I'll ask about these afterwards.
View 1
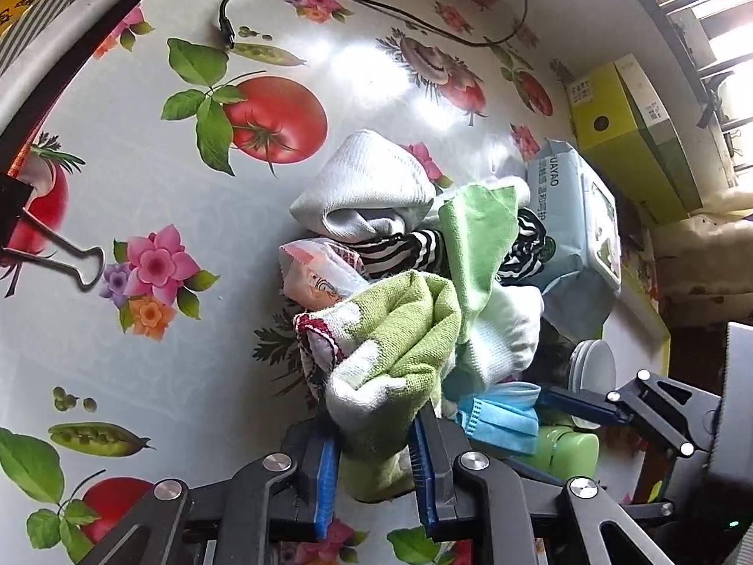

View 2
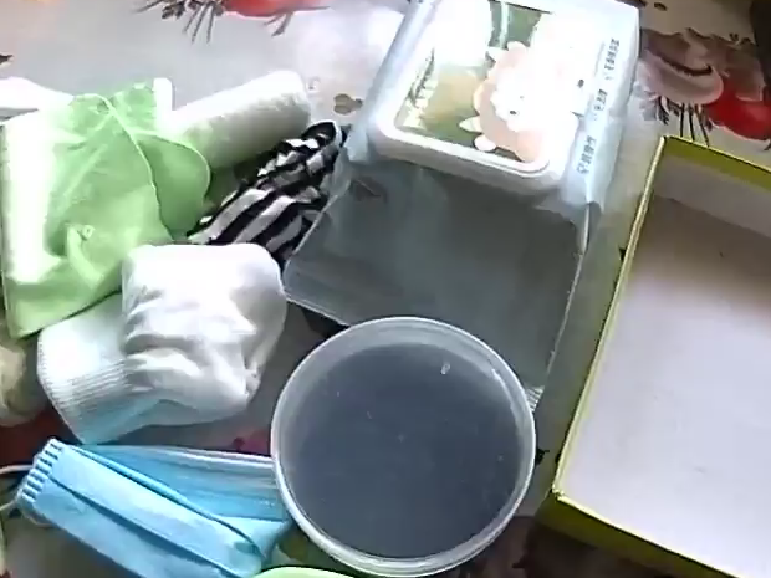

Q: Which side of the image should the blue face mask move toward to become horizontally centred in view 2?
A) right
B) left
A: A
